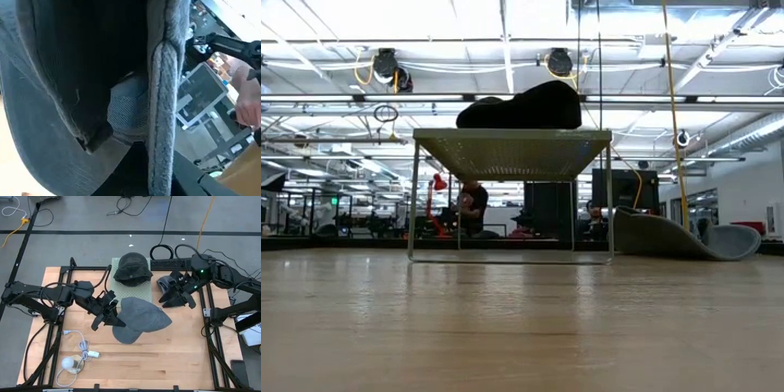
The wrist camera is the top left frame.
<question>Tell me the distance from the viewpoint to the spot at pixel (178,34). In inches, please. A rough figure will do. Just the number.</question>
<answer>3</answer>
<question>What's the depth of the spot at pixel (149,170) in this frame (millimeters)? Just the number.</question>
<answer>70</answer>
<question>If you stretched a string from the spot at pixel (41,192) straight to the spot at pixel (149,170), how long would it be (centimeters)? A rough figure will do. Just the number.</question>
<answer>51</answer>
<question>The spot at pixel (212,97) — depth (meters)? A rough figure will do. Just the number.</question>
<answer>2.79</answer>
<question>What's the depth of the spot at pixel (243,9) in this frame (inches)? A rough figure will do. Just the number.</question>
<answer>195</answer>
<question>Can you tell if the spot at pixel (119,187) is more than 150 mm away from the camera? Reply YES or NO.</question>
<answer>NO.</answer>
